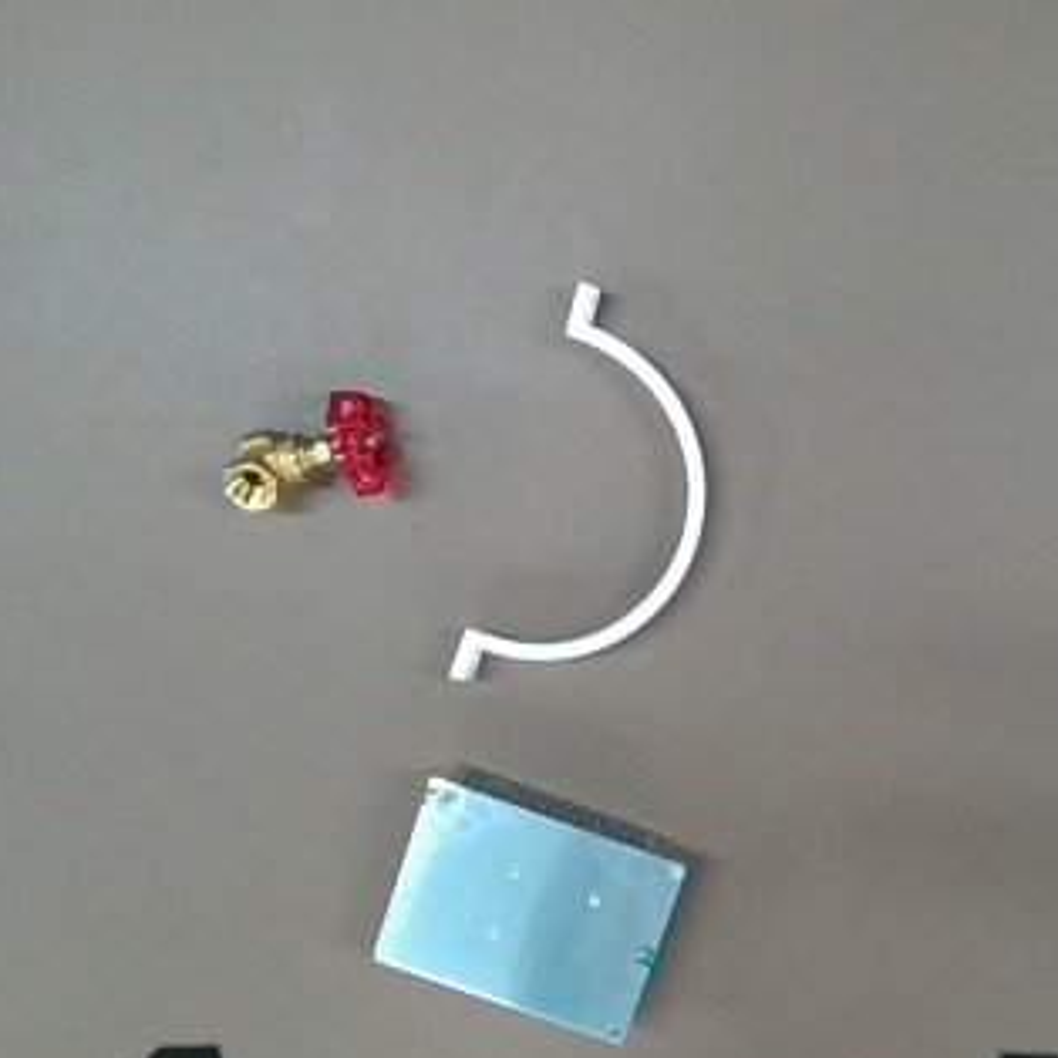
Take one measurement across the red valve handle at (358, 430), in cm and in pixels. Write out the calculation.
Actual size ≈ 4.8 cm
Edge pixels: (348, 391), (374, 493)
Size in the image = √((374 − 348)² + (493 − 391)²) = 105 px
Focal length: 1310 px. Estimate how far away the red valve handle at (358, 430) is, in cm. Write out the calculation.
Distance = focal length × actual size / size in the image = 1310 × 4.8 / 105 = 59.9 cm
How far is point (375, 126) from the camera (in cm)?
62.1
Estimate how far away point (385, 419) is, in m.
0.638
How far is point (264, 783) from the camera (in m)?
0.668
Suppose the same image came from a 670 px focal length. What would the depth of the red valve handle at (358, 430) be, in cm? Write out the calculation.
Distance = focal length × actual size / size in the image = 670 × 4.8 / 105 = 30.6 cm
